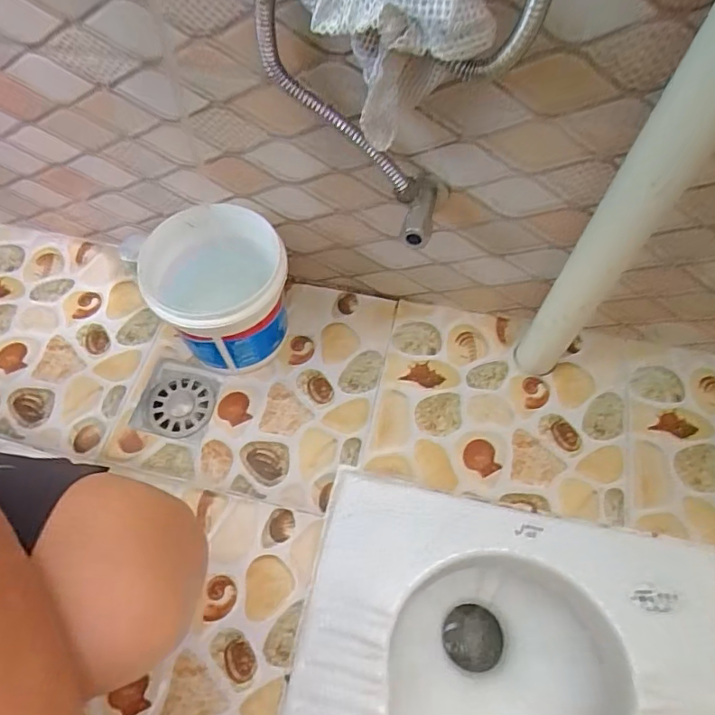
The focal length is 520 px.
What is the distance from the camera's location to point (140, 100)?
1.724 ft

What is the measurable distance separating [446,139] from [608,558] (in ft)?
1.506

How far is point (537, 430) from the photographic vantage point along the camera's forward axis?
62.3cm

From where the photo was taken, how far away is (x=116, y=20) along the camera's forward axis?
458 millimetres

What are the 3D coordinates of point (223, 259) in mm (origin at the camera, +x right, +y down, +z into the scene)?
(-167, -122, 653)

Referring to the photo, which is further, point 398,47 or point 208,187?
point 208,187

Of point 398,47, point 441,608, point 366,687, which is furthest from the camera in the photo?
point 441,608

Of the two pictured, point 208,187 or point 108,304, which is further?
point 108,304

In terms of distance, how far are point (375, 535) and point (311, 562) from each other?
74mm

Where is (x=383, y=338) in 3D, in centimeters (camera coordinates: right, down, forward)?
(3.3, -2.5, 68.2)

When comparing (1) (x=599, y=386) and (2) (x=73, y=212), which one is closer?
(1) (x=599, y=386)

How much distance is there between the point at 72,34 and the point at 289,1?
22.7cm

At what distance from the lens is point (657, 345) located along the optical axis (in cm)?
66.9

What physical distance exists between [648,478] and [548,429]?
0.119 m

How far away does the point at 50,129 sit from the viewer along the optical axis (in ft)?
1.942

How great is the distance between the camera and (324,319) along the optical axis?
0.701 metres

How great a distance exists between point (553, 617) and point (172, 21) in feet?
2.466

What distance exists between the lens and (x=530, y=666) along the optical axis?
24.81 inches

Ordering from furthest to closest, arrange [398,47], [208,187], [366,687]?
[208,187], [366,687], [398,47]

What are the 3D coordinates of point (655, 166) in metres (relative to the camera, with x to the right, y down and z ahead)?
(0.226, -0.144, 0.397)

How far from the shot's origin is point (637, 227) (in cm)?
44.4

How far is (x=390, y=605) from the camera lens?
0.537 metres

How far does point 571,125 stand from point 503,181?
7.9 centimetres
